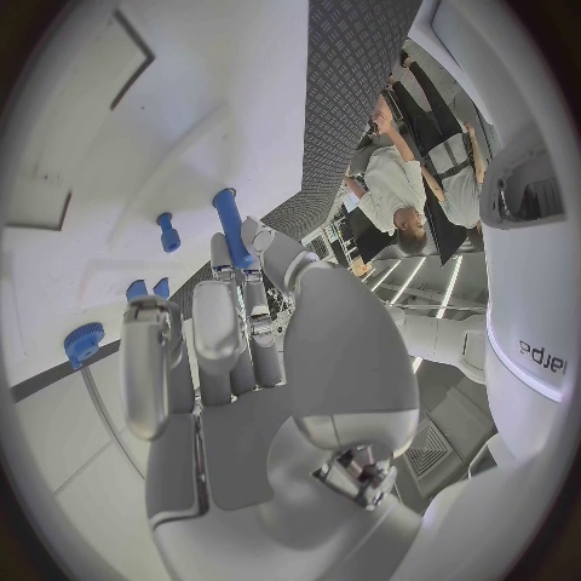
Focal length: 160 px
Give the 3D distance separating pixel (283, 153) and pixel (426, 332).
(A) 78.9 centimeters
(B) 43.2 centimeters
(B)

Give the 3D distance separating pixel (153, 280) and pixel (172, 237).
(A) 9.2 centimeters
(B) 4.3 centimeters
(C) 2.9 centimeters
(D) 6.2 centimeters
(A)

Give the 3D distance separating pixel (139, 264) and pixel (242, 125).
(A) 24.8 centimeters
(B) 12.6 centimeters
(B)

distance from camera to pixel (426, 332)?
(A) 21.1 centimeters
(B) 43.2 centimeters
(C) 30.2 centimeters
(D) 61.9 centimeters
(C)

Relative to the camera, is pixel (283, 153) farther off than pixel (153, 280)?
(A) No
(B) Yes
(A)

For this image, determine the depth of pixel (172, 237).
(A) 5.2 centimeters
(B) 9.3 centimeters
(B)

